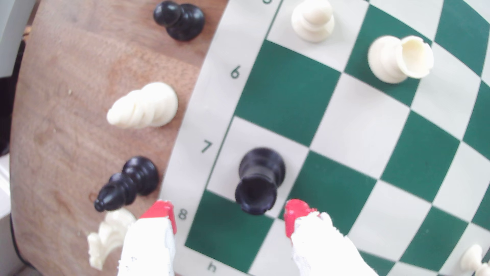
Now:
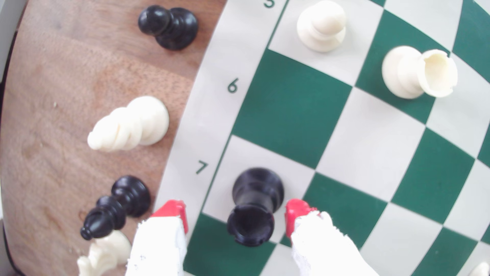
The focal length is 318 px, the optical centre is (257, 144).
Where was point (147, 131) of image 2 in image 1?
[159, 113]
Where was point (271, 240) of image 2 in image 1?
[270, 214]
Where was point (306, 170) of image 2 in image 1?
[301, 148]
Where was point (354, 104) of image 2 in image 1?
[344, 88]
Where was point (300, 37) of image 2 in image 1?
[295, 29]
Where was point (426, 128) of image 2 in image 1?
[411, 111]
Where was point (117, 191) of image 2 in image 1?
[128, 170]
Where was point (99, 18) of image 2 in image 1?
[113, 13]
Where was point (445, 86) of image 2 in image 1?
[422, 68]
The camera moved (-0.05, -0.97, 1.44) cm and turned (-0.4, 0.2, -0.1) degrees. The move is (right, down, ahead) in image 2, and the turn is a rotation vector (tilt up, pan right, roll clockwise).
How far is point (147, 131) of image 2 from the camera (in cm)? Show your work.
Same point in image 1: (159, 113)
Lens distortion: too large to triangulate
Estimated depth ≈ 11.6 cm
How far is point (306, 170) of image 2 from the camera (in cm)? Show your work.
Same point in image 1: (301, 148)
Lens distortion: small
Corrected for the turn = (301, 148) rotated by (0.4, -0.2, 0.1) degrees = (300, 146)
Disparity in y = 146 − 170 = -24 px
Pixels from centre = 146 − 144 = 2 px
Depth = (focal length × move down − pixels from centre × move ahead) / disparity = (318 × (-0.97) − 2 × 1.44) / (-24) = (-308.46 − 2.88) / (-24) = -311.34 / (-24) = 13.0 cm
